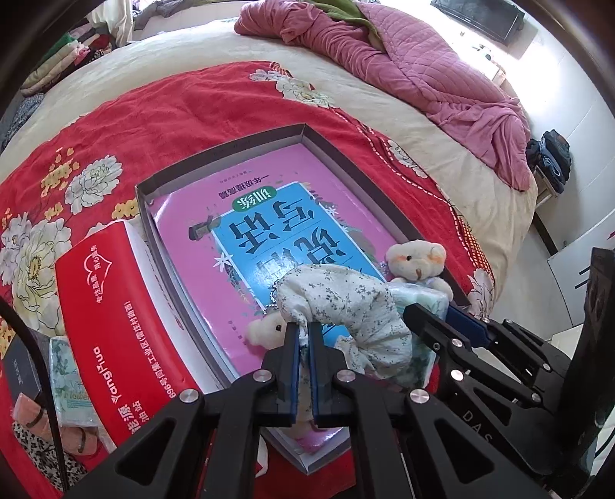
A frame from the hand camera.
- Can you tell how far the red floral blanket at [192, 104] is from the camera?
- 294 mm.
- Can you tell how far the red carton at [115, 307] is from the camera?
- 97 mm.
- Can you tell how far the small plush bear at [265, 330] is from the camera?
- 160 mm.
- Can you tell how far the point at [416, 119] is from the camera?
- 424 mm.
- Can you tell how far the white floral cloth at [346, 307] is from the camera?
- 126 mm.
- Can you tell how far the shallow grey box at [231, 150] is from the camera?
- 238 mm.
